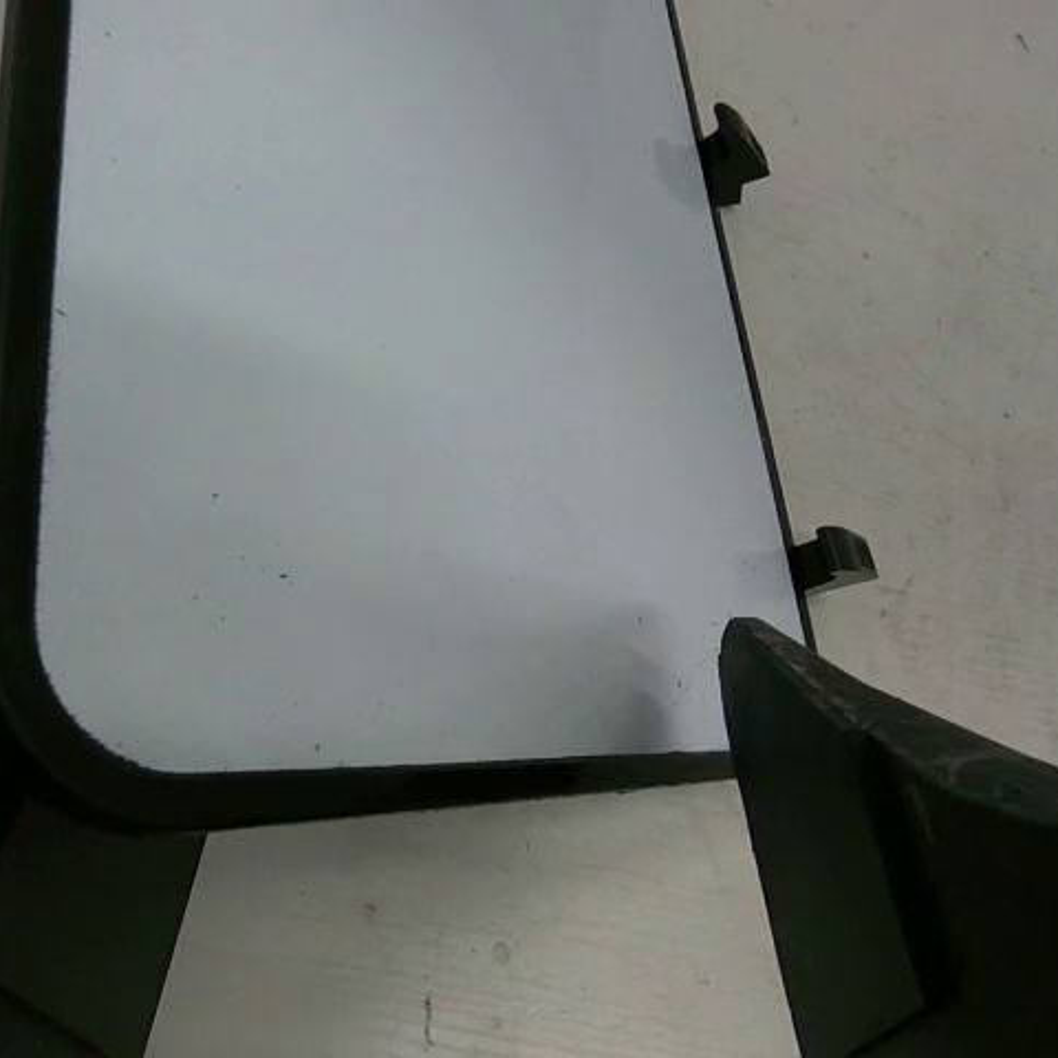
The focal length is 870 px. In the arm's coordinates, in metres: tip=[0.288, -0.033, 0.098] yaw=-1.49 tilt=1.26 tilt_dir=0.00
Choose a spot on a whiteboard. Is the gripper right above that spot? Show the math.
Whiteboard: pixel (406, 490)
Spot straight below the gripper: (479, 634)
Offset right in the picture ≈ -0.017 m
Offset up in the picture ≈ 0.012 m
Picture right, in the arm's axes = (cos(yaw), sin(yaw)) = (cos(-1.49), sin(-1.49)) = (0.081, -0.997)
Picture up, in the arm's axes = (-sin(yaw), cos(yaw)) = (0.997, 0.081)
Move = offset right * picture right + offset up * picture up = -0.017 * (0.081, -0.997) + 0.012 * (0.997, 0.081) = (0.011, 0.018) m
New position = tip + move = (0.288, -0.033) + (0.011, 0.018) = (0.299, -0.015) m
Distance to move = sqrt(0.011^2 + 0.018^2) = 0.021 m
Lined up (within 0.02 m)? 0.021 >= 0.02, so no
